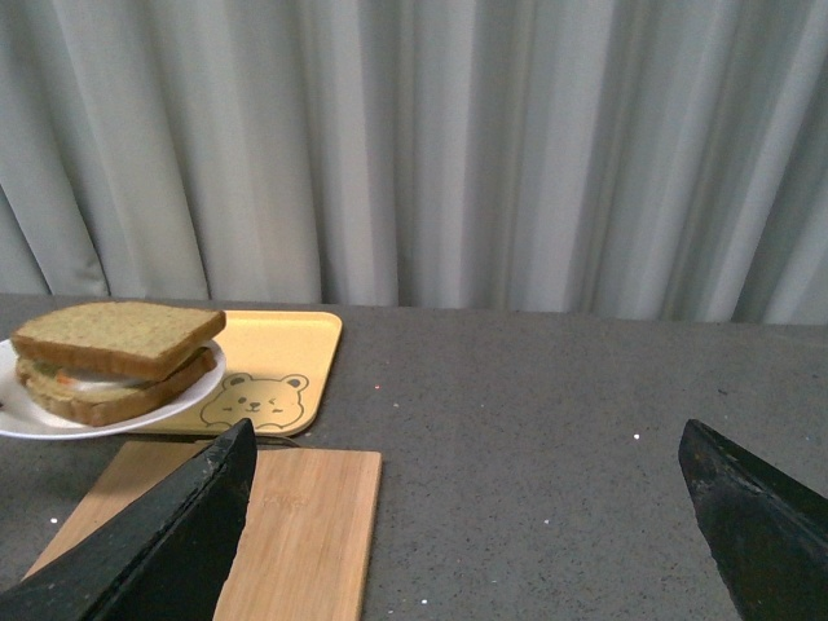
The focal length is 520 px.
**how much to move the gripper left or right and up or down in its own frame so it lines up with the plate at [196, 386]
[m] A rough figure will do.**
In the end effector's frame, pointing the fingers straight at the plate at [196, 386] calls for a shift of 0.20 meters to the left and 0.20 meters down.

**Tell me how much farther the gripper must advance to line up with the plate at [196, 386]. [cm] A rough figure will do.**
Around 27 centimeters forward.

